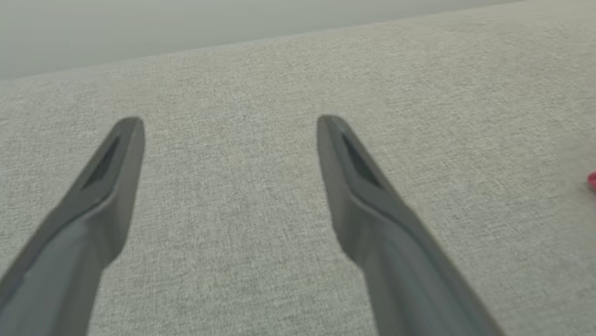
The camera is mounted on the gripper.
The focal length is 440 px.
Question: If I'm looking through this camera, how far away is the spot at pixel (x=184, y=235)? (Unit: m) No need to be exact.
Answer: 0.23m, roughly.

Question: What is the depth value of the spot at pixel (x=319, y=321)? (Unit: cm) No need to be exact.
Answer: Looks like 20cm.

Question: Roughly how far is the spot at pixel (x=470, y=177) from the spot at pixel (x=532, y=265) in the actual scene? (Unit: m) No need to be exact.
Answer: Looks like 0.06m.

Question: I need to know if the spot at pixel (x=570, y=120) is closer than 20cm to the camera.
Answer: No.

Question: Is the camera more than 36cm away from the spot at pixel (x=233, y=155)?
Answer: No.

